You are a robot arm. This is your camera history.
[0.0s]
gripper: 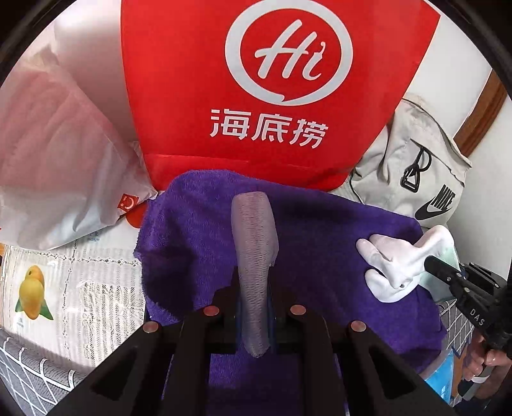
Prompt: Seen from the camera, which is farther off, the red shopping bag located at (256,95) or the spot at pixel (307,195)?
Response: spot at pixel (307,195)

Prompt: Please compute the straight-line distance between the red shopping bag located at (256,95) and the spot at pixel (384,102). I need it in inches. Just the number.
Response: 4.4

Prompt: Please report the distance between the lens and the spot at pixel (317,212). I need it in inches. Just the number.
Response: 7.9

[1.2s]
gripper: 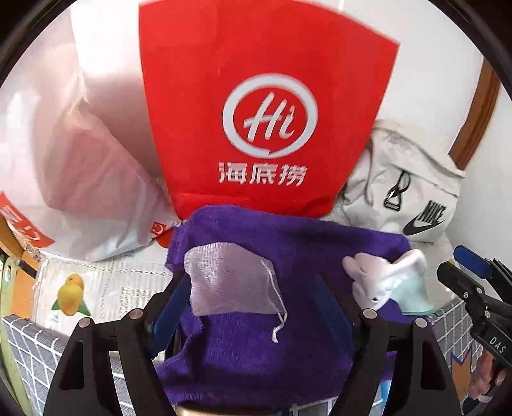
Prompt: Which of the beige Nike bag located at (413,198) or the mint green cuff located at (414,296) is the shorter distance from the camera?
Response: mint green cuff

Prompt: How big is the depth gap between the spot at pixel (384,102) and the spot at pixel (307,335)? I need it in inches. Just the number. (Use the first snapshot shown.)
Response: 2.2

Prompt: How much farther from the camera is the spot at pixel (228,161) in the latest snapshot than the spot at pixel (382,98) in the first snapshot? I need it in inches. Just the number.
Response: 3.2

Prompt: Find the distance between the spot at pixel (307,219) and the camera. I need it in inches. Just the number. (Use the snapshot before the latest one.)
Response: 8.0

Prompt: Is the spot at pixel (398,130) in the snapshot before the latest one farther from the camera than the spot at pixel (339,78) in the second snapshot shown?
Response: Yes

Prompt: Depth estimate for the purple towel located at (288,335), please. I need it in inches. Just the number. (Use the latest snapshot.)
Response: 7.4

